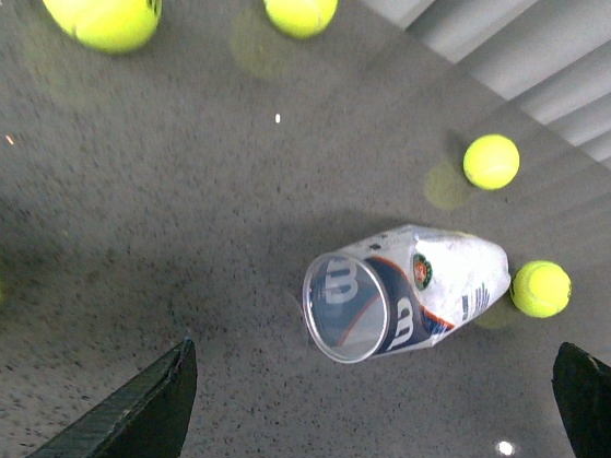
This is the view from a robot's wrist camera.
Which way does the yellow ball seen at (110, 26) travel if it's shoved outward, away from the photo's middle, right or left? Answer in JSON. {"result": "left"}
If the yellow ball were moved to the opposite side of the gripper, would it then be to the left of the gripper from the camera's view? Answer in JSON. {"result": "no"}
